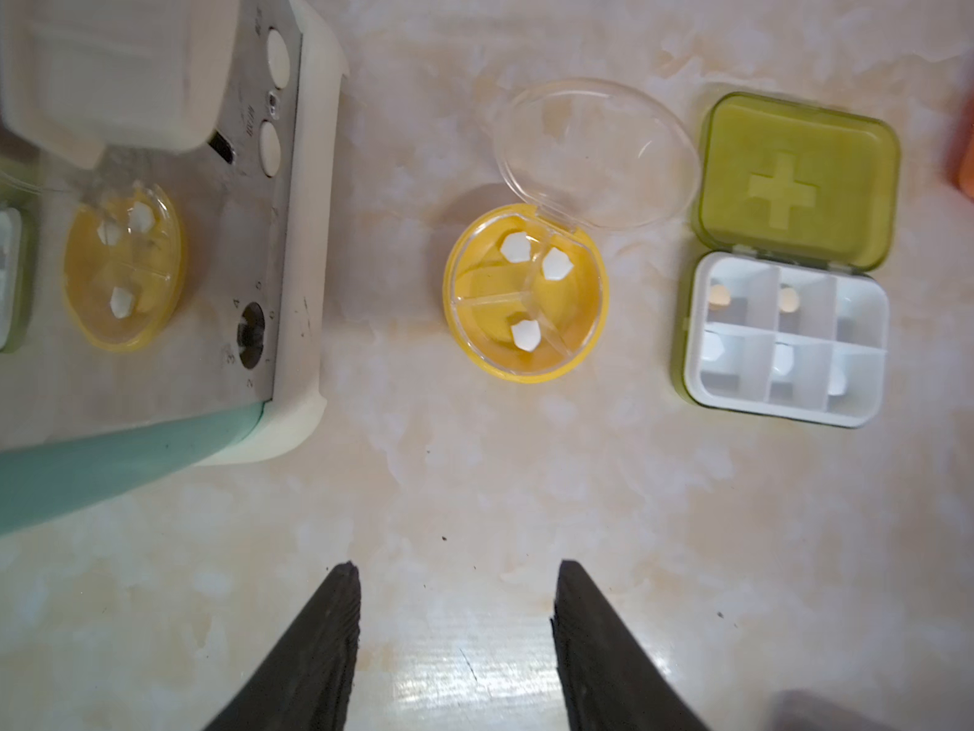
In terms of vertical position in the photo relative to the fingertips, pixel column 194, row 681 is further down.
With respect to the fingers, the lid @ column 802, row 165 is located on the right.
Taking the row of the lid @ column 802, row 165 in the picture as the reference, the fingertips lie below it.
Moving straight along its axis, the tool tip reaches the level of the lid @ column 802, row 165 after 159 mm.
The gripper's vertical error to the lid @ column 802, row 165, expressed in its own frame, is 76 mm up.
